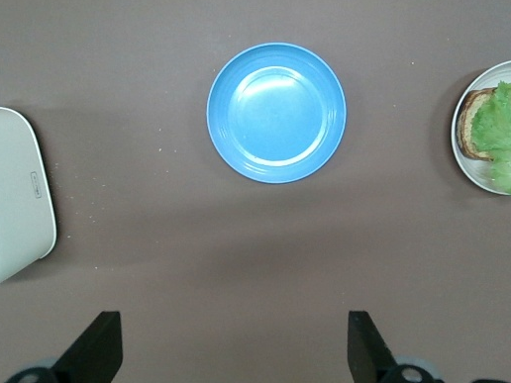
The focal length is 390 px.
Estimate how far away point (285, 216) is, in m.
0.59
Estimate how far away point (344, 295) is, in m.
0.61
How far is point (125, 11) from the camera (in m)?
0.54
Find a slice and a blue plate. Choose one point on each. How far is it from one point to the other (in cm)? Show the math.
Slice: at (476, 99), depth ≈ 55.0 cm
Blue plate: at (275, 105), depth ≈ 56.2 cm
Offset in the image plane ≈ 29.0 cm
Depth offset = 56.2 - 55.0 = 1.2 cm
Distance = sqrt(offset in the image plane^2 + depth offset^2) = sqrt(29.0^2 + 1.2^2) = 29.0 cm
